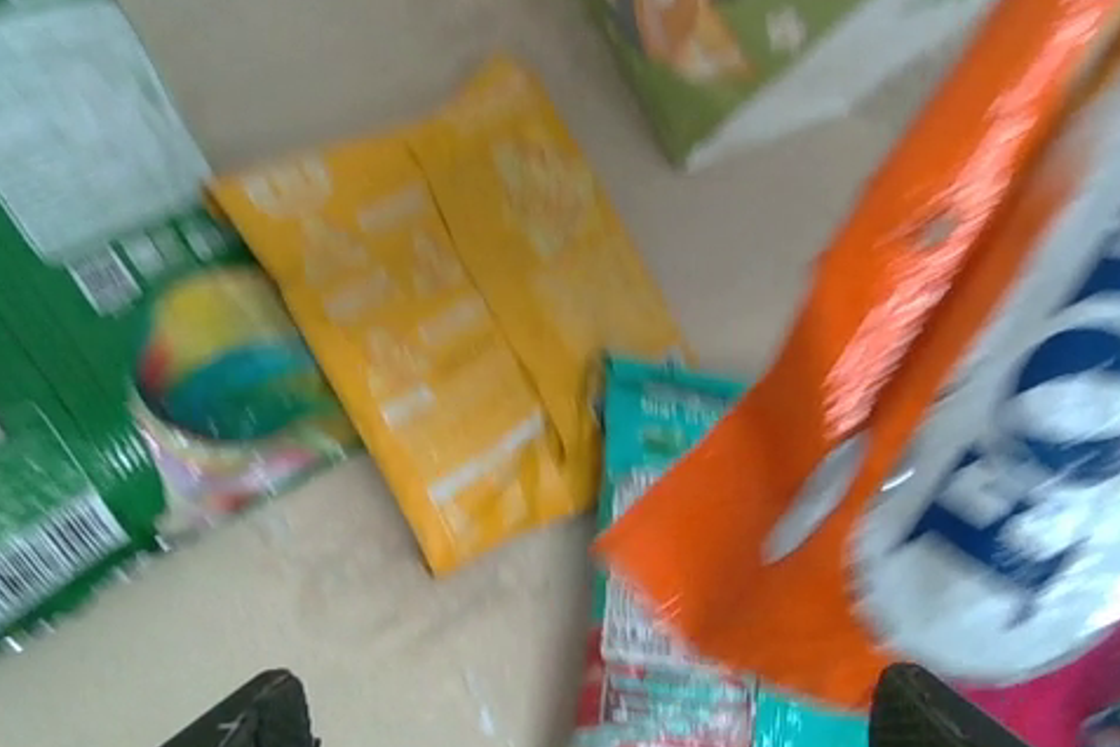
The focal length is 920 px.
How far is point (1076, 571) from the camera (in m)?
0.12
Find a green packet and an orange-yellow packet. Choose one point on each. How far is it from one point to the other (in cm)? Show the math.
Green packet: at (78, 379), depth ~ 22.2 cm
Orange-yellow packet: at (454, 261), depth ~ 28.4 cm
Offset across the image ~ 9.2 cm
Depth offset = 28.4 - 22.2 = 6.2 cm
Total distance = sqrt(offset across the image**2 + depth offset**2) = sqrt(9.2**2 + 6.2**2) = 11.1 cm
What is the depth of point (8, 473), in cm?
21.3
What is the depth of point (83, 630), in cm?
23.9
